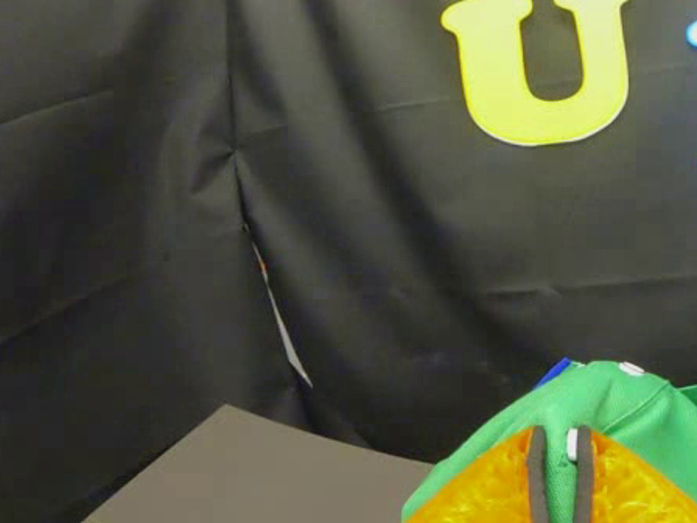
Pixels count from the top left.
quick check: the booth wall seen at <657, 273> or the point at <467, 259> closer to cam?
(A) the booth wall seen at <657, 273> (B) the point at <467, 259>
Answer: A
